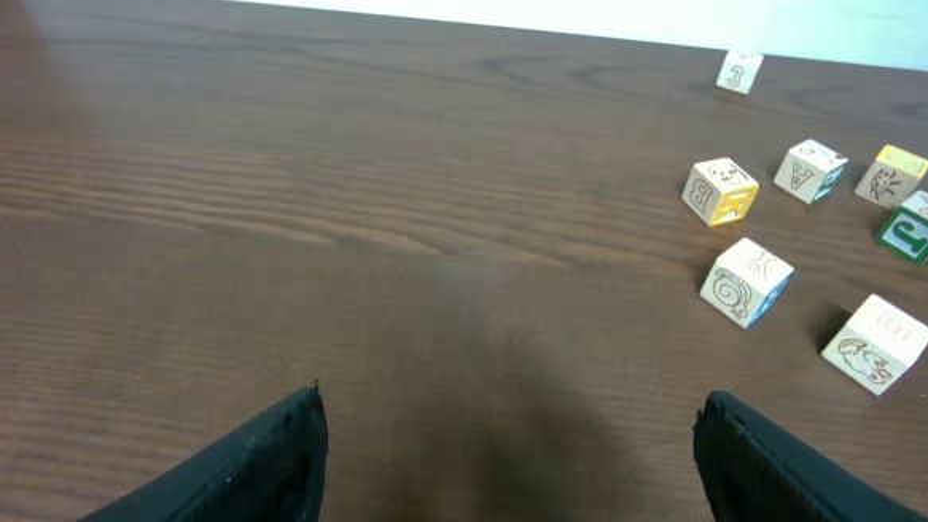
1. How far must the end effector move forward until its tips are level with the green-edged block (cm)? No need to be exact.
22
2. Compared with the jaws, is the green-edged block on the left or the right?
right
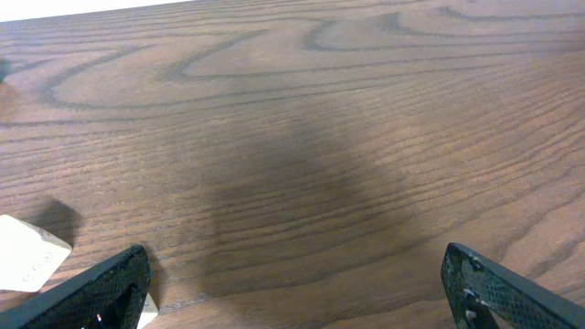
3. How far must the end effector move forward until its tips are level with the cube near (33, 250) (cm)? No need to be exact.
5
4. Compared with the jaws, is the cube near (33, 250) on the left or the right?
left
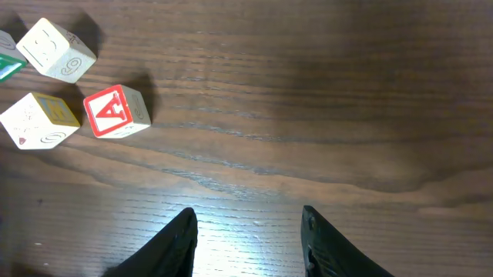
5. How far must the end effector move forward until its tips are level with the green-edged block near (12, 65) (cm)? No need to be exact.
13
6. Compared with the jaws, is the green-edged block near (12, 65) on the left or the right?
left
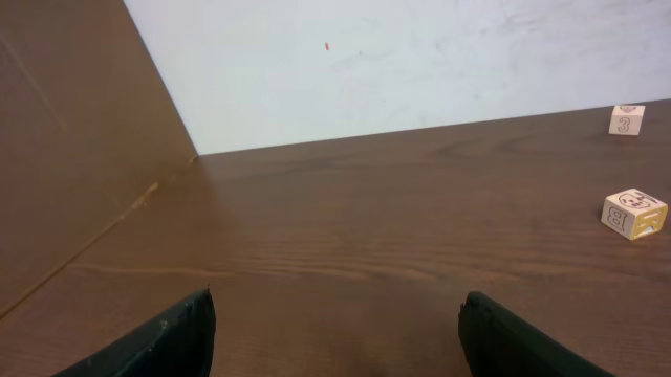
7. How far must the end effector move forward until its tips are level with the cube near (634, 213) (cm)? No need to be exact.
17
8. Compared with the jaws, is the cube near (634, 213) on the left or the right?
right
